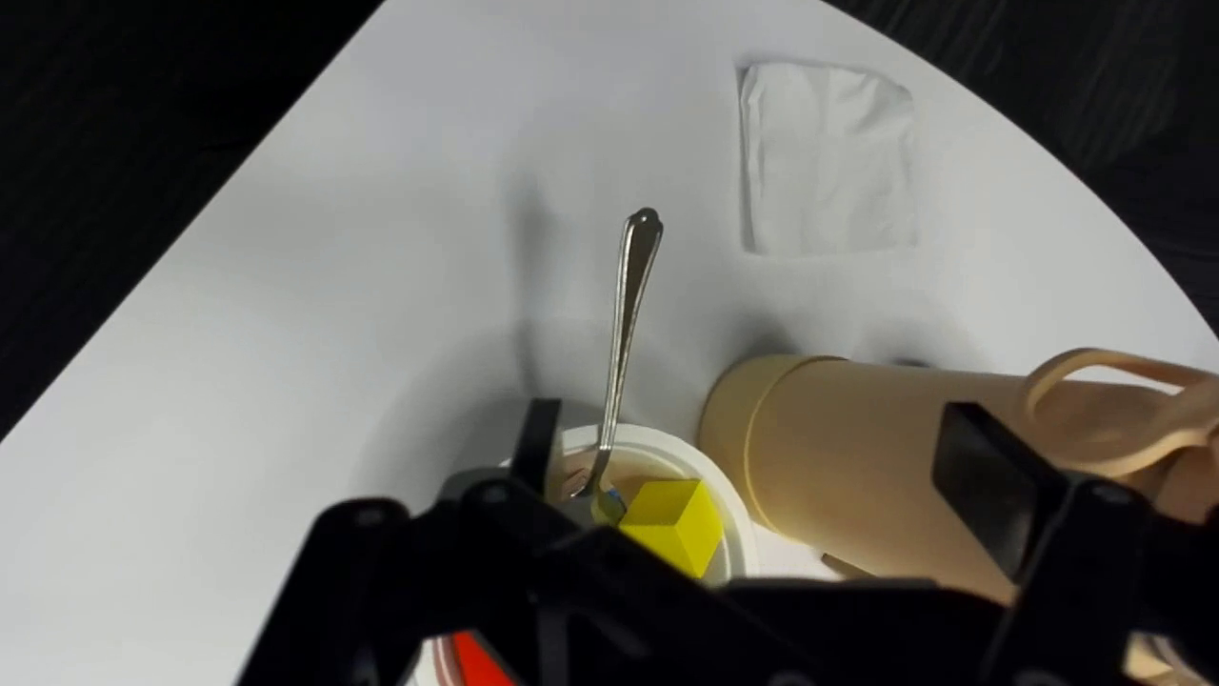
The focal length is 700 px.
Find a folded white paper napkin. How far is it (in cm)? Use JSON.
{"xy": [829, 157], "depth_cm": 39.0}
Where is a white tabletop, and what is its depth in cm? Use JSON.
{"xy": [287, 287], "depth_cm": 29.3}
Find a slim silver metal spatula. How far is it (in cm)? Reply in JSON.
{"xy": [622, 334], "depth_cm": 27.7}
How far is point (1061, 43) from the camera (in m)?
1.53
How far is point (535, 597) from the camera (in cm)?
9.6
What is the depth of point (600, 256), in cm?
34.7
